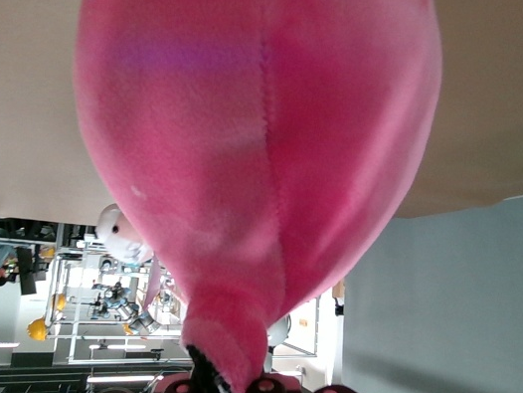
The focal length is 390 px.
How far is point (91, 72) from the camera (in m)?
0.125
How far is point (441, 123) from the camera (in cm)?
43.4
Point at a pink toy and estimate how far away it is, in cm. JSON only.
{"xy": [257, 107], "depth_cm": 12.1}
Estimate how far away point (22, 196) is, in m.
1.119
